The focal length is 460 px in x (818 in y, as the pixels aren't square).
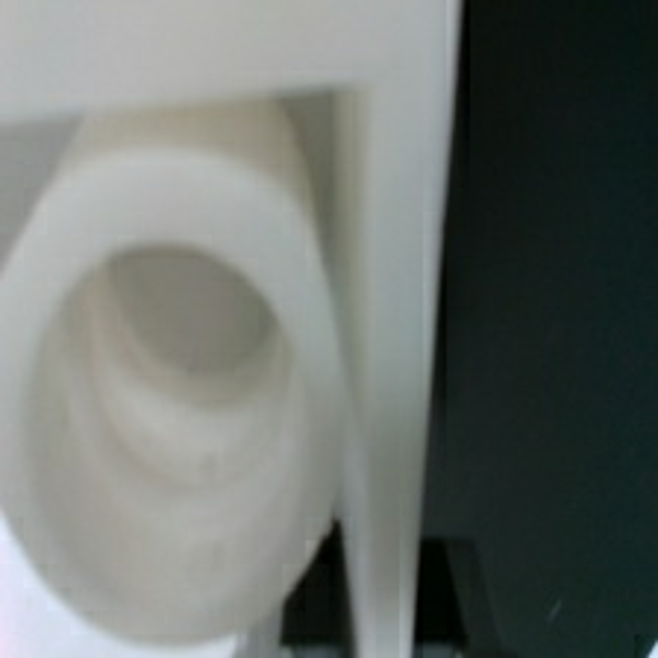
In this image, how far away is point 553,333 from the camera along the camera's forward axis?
95mm

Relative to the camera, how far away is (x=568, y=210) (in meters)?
0.086

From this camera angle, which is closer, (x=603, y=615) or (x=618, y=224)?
(x=618, y=224)

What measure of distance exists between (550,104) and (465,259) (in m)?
0.020

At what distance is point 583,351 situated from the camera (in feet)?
0.320

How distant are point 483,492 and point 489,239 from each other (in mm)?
37

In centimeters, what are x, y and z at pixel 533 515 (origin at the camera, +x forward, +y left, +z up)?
(11.1, -4.7, -2.6)

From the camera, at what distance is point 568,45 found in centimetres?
7.6

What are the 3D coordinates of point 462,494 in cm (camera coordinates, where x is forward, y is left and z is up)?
(10.4, -2.9, -2.2)

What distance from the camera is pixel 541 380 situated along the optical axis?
0.098 m

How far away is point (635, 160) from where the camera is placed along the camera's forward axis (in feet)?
0.281

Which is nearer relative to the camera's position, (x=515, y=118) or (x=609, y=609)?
(x=515, y=118)

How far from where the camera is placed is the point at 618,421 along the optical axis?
0.106 metres

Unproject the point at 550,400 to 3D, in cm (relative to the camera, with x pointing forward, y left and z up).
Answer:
(10.0, -4.7, -0.9)

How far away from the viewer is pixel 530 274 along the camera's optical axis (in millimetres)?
89

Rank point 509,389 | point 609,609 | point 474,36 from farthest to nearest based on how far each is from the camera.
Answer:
point 609,609
point 509,389
point 474,36

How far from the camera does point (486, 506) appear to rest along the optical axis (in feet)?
0.350

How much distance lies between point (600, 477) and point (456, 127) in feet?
0.221

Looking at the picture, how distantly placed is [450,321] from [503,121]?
0.022 meters

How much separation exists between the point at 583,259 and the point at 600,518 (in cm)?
4.6

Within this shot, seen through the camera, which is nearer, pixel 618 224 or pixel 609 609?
pixel 618 224

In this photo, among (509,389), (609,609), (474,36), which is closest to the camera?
(474,36)

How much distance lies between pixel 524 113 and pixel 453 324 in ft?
0.080
